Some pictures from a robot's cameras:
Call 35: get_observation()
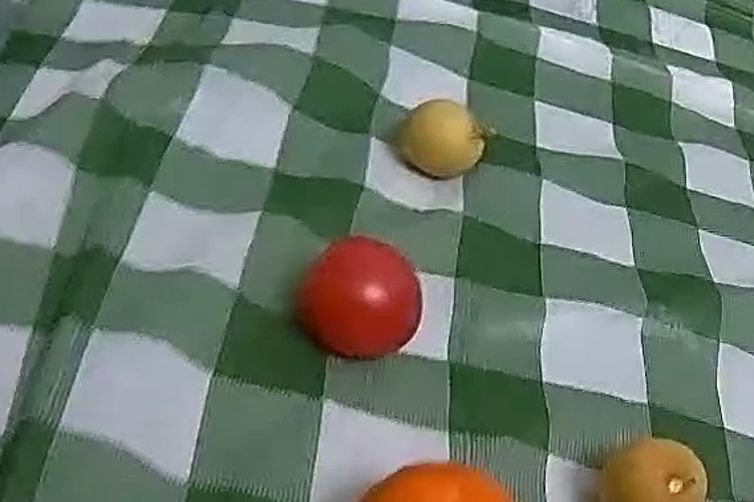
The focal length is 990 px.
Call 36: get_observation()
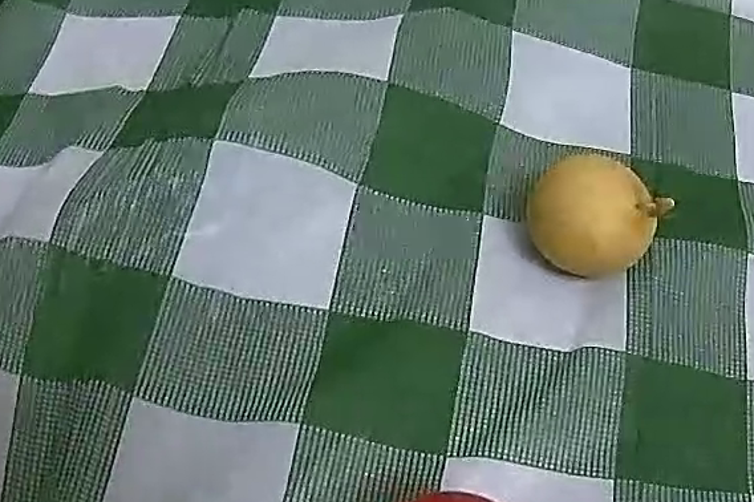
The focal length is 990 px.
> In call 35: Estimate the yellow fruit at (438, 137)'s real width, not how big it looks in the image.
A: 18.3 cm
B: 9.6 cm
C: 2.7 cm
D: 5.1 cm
C
